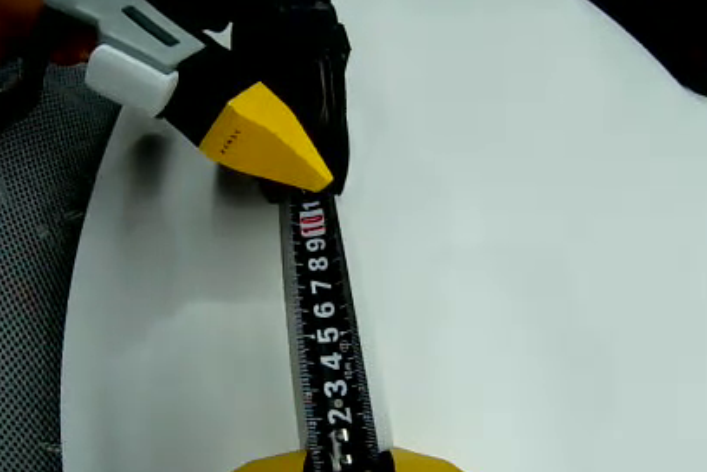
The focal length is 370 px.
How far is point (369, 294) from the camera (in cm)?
15.2
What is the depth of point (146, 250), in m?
0.17
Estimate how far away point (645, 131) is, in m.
0.20
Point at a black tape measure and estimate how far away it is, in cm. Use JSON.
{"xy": [342, 445], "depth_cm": 10.7}
